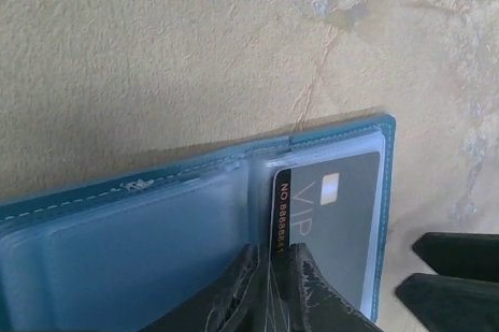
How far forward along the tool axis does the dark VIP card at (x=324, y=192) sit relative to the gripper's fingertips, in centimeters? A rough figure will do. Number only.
3
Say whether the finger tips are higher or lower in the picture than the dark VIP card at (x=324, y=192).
lower
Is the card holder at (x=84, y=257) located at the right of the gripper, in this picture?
no
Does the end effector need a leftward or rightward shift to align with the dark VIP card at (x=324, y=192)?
right
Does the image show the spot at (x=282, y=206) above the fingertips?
yes
